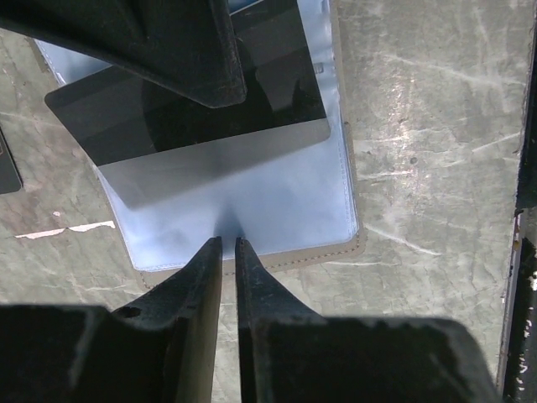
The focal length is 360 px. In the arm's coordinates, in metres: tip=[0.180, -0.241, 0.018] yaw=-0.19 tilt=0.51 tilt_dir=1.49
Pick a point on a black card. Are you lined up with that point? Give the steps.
Black card: pixel (127, 119)
Where the gripper would land: (232, 233)
Error right in the picture ≈ -0.032 m
Error up in the picture ≈ 0.052 m
Picture right, in the arm's axes = (cos(yaw), sin(yaw)) = (cos(-0.19), sin(-0.19)) = (0.982, -0.189)
Picture up, in the arm's axes = (-sin(yaw), cos(yaw)) = (0.189, 0.982)
Move = error right × picture right + error up × picture up = -0.032 × (0.982, -0.189) + 0.052 × (0.189, 0.982) = (-0.022, 0.057) m
New position = tip + move = (0.180, -0.241) + (-0.022, 0.057) = (0.158, -0.184) m
Distance to move = √((-0.022)² + 0.057²) = 0.061 m
Lined up (within 0.02 m)? 0.061 ≥ 0.02, so no
